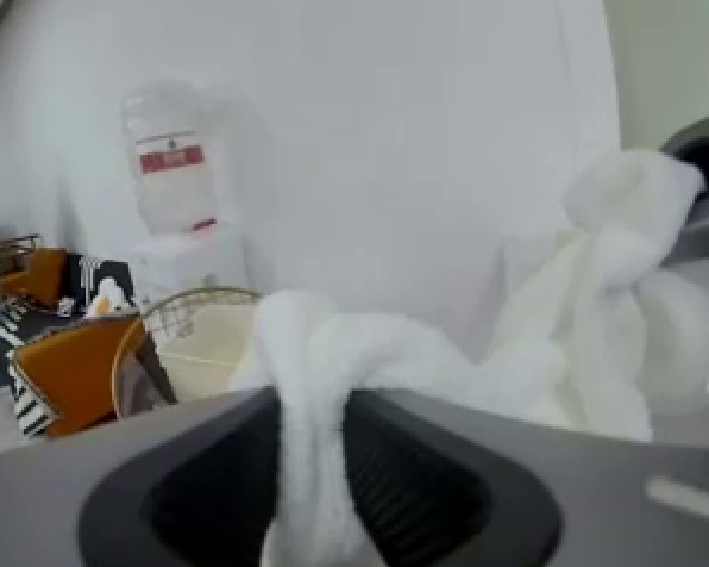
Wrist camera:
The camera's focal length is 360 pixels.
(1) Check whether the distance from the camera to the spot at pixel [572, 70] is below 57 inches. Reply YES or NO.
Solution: YES
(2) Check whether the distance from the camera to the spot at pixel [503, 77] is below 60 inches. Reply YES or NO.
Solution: YES
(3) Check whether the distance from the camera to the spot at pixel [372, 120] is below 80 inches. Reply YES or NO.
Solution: YES
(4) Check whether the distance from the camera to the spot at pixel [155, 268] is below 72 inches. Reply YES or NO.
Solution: YES
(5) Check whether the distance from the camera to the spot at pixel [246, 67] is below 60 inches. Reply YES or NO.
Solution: YES
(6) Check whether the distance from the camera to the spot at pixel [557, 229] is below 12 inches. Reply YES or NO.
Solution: NO
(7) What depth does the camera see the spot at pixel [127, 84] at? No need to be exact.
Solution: ~45 inches
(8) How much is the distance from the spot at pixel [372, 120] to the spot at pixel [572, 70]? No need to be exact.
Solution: ~18 inches
